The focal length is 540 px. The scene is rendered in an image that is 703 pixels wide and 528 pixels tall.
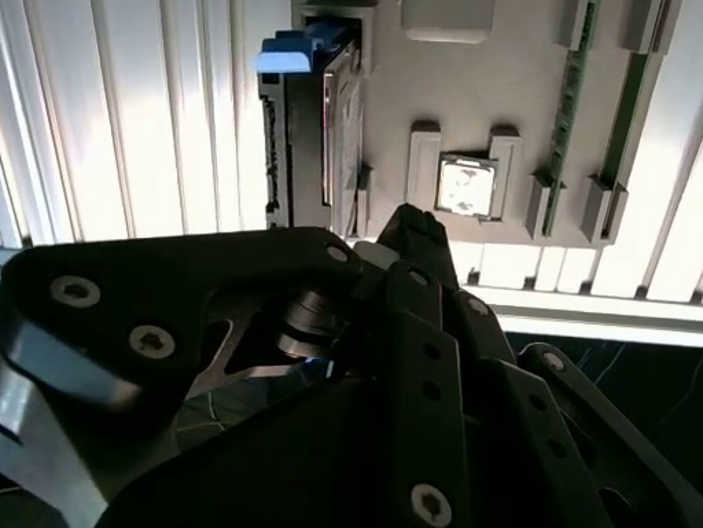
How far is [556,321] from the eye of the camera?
1.271ft

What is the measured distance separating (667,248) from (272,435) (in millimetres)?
363

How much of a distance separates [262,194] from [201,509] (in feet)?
1.023

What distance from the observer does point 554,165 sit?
315 mm

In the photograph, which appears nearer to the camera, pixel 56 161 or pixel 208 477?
pixel 208 477

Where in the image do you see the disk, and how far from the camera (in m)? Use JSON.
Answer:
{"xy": [309, 117], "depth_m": 0.181}

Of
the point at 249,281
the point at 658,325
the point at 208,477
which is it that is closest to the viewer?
the point at 208,477

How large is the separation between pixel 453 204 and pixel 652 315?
177 millimetres

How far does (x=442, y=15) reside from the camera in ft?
0.566

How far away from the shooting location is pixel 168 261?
0.295ft

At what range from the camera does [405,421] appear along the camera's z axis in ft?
0.252

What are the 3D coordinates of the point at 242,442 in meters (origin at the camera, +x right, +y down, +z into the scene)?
(-0.014, 0.023, 0.071)

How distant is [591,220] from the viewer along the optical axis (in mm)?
327

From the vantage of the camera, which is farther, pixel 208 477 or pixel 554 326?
pixel 554 326

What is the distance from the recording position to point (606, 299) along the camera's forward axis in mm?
378

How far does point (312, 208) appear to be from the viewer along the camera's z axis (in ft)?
0.643

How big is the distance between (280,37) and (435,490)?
149 mm

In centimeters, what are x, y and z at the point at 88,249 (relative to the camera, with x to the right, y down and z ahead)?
(-4.0, -0.2, 8.4)
